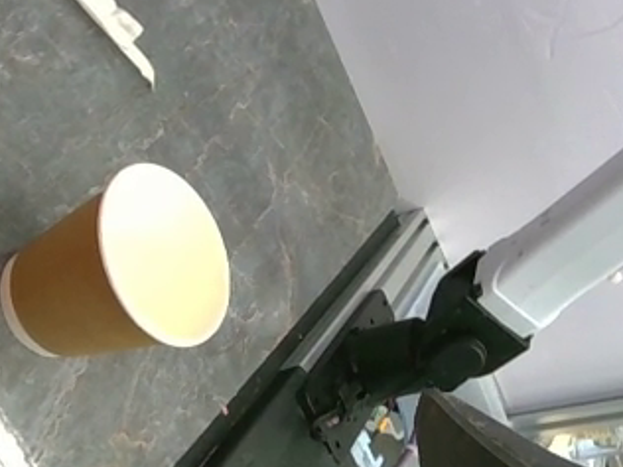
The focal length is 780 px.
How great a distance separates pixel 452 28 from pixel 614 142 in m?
0.20

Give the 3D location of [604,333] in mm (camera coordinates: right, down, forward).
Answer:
(325, 115, 907)

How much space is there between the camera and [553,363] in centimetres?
94.0

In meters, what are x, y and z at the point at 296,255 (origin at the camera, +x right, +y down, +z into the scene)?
(-0.014, 0.019, 0.652)

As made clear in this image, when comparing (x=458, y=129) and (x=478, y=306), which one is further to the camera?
(x=458, y=129)

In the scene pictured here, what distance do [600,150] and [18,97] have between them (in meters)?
0.62

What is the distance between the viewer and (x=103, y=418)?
41.2cm

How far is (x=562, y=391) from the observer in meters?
0.95

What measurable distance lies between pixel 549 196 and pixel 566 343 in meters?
0.18

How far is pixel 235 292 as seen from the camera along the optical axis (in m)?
0.56

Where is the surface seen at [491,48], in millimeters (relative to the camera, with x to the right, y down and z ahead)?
(181, -187, 844)

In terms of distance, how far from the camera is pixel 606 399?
93.3 centimetres

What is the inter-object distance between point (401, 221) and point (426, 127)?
10.7 centimetres

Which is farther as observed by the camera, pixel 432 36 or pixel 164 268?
pixel 432 36

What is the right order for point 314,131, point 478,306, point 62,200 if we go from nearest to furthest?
point 62,200
point 478,306
point 314,131

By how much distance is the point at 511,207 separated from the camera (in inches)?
35.58

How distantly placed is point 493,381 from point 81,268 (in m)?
0.73

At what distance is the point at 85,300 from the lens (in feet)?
1.10

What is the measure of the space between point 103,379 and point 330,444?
0.769 ft

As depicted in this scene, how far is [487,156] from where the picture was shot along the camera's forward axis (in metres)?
0.89

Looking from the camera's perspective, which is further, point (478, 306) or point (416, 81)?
point (416, 81)

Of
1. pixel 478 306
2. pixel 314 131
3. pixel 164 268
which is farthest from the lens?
pixel 314 131

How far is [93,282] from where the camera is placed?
1.076 feet
